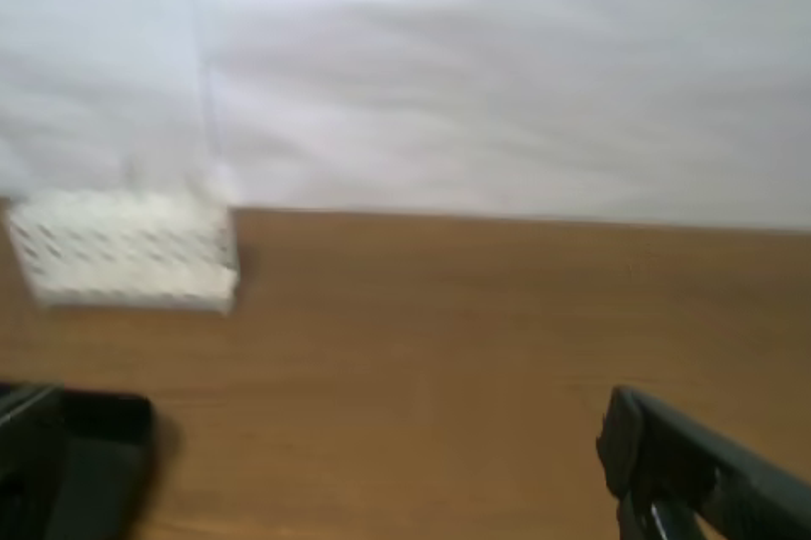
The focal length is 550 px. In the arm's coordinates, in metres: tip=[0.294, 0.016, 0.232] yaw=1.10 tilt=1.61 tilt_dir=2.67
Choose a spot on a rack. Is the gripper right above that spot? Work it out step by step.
Rack: pixel (124, 253)
Spot straight below the gripper: below the picture
Gap right in the picture ≈ -0.204 m
Gap up in the picture ≈ 0.316 m
Picture right, in the arm's axes = (cos(yaw), sin(yaw)) = (cos(1.10), sin(1.10)) = (0.454, 0.891)
Picture up, in the arm's axes = (-sin(yaw), cos(yaw)) = (-0.891, 0.454)
Move = gap right · picture right + gap up · picture up = -0.204 · (0.454, 0.891) + 0.316 · (-0.891, 0.454) = (-0.374, -0.038) m
Target = tip + move = (0.294, 0.016) + (-0.374, -0.038) = (-0.080, -0.022) m
Distance to move = √((-0.374)² + (-0.038)²) = 0.376 m
Lined up (within 0.02 m)? 0.376 ≥ 0.02, so no
